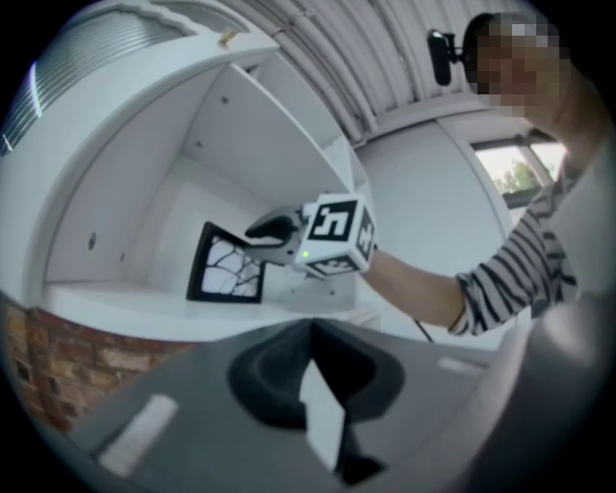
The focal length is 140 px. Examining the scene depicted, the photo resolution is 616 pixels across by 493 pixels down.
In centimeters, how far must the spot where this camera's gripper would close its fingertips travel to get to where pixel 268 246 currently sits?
13.6

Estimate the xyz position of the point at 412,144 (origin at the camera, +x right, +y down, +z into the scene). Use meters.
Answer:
(0.866, -0.854, 0.920)

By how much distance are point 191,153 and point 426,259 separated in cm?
109.8

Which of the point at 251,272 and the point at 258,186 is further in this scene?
the point at 258,186

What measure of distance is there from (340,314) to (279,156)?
1.104 ft

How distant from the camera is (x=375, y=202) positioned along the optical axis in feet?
3.295

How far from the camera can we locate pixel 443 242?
2.182 ft

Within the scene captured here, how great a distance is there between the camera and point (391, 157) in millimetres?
1019

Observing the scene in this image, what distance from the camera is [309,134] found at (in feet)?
1.609

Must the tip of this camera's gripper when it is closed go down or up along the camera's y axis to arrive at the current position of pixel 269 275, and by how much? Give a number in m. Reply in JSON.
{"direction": "down", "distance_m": 0.034}

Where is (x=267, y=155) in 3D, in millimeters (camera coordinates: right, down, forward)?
(-93, -199, 281)

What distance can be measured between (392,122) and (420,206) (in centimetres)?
83.0

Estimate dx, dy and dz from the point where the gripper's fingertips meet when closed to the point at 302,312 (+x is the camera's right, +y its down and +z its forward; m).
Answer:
(-0.018, 0.043, 0.089)

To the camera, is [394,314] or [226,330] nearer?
[226,330]

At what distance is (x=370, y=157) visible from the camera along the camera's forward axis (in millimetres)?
1153

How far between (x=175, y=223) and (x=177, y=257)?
0.233 ft

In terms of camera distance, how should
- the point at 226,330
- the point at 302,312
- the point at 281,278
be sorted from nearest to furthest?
the point at 226,330 → the point at 302,312 → the point at 281,278

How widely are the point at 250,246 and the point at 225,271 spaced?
57mm

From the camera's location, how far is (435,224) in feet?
2.343

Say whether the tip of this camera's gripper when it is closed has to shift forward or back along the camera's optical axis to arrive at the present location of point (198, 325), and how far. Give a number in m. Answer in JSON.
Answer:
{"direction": "back", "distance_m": 0.032}

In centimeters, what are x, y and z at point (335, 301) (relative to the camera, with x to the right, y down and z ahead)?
(6.0, 12.8, 31.8)

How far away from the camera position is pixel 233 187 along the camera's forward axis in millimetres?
357

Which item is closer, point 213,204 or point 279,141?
point 279,141

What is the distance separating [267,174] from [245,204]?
10.8 cm

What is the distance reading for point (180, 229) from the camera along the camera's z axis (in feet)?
0.808

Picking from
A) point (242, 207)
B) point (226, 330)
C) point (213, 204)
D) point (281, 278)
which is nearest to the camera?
point (226, 330)

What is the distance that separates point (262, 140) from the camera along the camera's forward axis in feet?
0.800
